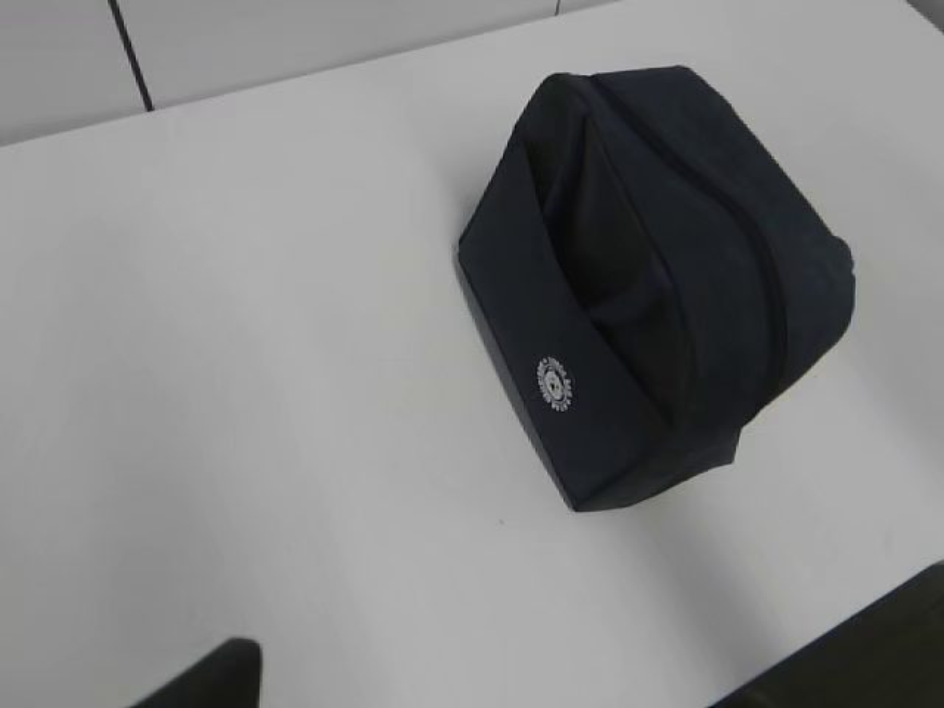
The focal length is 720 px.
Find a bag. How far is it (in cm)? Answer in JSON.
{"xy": [663, 280], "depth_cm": 33.1}
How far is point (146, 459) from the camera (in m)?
0.434
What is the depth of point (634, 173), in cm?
35.2
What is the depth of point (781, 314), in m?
0.327
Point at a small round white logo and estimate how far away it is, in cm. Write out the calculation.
Pixel: (556, 381)
Opposite edges: (542, 359), (567, 409)
Size in the image = √((567 − 542)² + (409 − 359)²) = 56 px
Real size ≈ 3.3 cm
Distance = focal length × real size ÷ size in the image = 720 × 3.3 ÷ 56 = 42.4 cm
